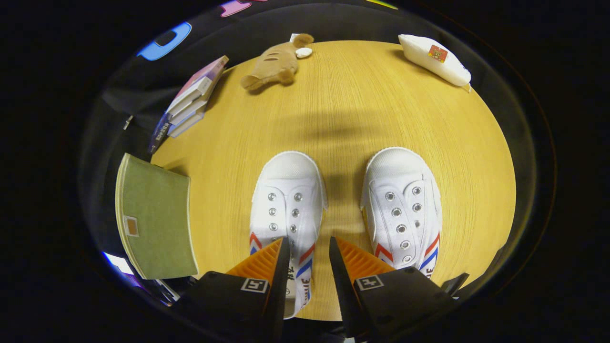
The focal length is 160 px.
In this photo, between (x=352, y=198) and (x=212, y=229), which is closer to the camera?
(x=352, y=198)

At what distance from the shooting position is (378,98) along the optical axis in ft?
0.676

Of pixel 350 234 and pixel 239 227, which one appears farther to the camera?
pixel 239 227

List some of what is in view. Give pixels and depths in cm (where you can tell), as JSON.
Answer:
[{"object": "white pouch", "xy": [433, 59]}, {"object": "green storage box", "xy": [157, 219]}, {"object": "round wooden table", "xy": [362, 105], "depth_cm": 21.1}, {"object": "brown plush toy", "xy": [274, 64], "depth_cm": 23.1}]

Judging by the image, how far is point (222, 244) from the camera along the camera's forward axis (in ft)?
0.715

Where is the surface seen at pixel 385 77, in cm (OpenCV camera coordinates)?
(14.5, -21.8, 21.2)

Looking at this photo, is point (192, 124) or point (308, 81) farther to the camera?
point (192, 124)

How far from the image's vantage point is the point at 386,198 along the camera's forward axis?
0.139 meters

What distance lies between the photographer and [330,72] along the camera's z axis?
0.250 m

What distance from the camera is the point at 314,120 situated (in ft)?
0.751

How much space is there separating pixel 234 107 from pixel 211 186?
21.5 centimetres

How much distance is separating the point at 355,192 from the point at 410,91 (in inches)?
9.17

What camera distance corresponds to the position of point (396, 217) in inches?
5.07

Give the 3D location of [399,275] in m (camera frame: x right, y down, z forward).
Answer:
(0.053, 0.065, 0.062)

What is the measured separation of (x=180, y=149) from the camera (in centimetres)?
32.7

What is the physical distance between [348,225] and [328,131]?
0.492 ft

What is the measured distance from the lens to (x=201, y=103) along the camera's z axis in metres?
0.292

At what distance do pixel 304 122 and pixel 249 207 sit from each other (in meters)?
0.172
